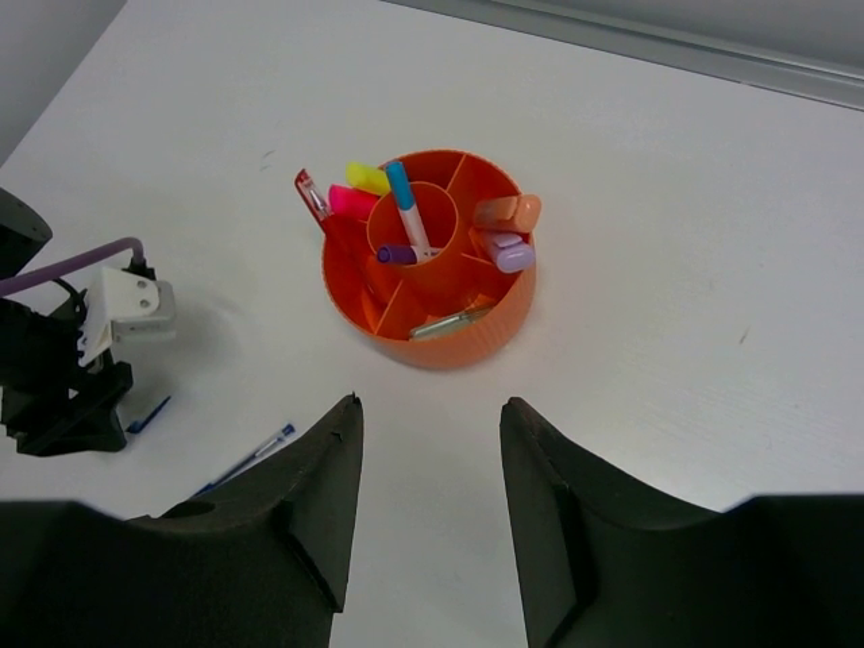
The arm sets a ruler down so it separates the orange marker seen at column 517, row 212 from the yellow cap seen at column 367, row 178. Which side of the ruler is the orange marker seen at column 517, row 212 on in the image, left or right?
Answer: right
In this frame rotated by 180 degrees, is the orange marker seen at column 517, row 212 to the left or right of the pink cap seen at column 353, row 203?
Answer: left
